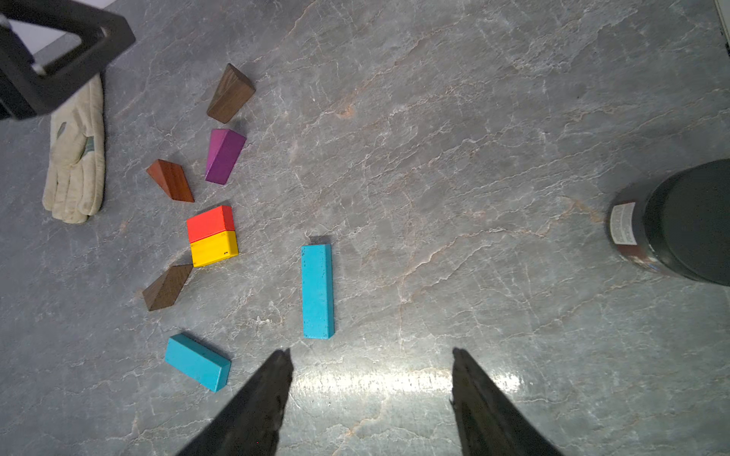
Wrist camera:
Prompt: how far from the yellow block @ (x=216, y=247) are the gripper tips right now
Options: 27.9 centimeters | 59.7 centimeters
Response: 27.9 centimeters

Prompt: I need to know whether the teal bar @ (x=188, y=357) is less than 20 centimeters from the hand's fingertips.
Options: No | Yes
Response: No

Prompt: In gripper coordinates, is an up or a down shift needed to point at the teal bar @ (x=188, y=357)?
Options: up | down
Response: down

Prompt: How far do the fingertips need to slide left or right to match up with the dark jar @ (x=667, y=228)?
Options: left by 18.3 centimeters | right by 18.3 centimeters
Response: right by 18.3 centimeters

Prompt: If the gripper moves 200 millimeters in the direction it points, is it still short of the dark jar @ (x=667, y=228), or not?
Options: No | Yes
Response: No

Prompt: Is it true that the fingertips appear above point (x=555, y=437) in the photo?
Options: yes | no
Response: yes

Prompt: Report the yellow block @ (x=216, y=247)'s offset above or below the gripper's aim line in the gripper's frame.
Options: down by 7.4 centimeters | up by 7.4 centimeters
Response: down by 7.4 centimeters

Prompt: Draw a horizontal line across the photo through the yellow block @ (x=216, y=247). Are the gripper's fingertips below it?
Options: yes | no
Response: yes

